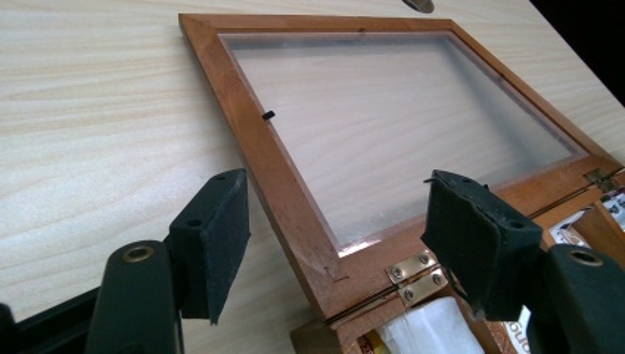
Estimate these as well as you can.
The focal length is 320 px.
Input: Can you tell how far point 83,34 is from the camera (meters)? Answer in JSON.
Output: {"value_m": 0.181}
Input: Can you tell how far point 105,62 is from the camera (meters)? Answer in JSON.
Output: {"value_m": 0.178}
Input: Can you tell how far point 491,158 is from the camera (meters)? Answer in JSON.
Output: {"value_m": 0.263}
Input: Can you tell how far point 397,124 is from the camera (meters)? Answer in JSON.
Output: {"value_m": 0.241}
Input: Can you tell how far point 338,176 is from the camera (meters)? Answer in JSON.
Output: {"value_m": 0.199}
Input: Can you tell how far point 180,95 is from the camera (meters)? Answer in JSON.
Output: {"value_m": 0.186}
